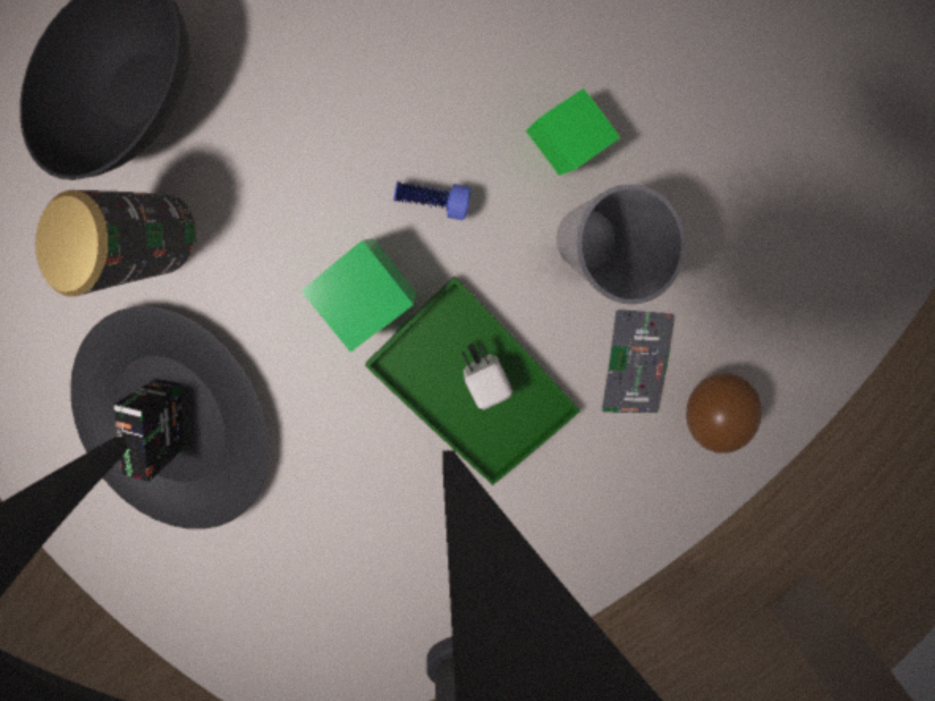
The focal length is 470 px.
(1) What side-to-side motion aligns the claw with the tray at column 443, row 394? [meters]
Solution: About 0.056 meters right.
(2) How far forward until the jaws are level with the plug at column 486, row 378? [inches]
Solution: Looks like 7.9 inches.
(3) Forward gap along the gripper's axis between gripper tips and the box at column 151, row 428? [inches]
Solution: That'd be 7.2 inches.
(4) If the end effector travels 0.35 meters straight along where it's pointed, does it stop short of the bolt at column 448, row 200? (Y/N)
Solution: N
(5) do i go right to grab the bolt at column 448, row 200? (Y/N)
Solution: Y
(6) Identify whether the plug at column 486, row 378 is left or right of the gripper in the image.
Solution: Right, as far as I can tell.
